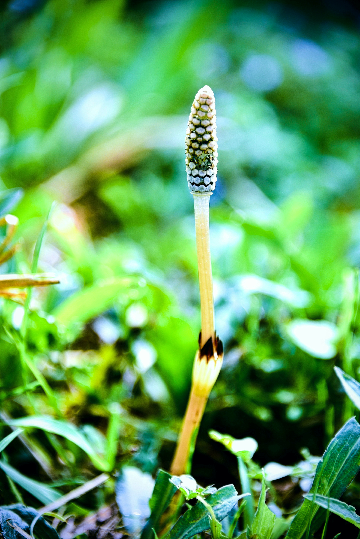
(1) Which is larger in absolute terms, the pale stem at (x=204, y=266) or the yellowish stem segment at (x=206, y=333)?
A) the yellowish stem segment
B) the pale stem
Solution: A) the yellowish stem segment
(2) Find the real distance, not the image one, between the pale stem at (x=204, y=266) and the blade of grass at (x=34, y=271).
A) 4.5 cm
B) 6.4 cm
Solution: B) 6.4 cm
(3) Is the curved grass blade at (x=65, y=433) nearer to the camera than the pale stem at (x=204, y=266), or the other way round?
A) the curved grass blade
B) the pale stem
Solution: B) the pale stem
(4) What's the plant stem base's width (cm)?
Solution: 0.5 cm
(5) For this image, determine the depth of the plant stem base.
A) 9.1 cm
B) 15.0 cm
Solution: B) 15.0 cm
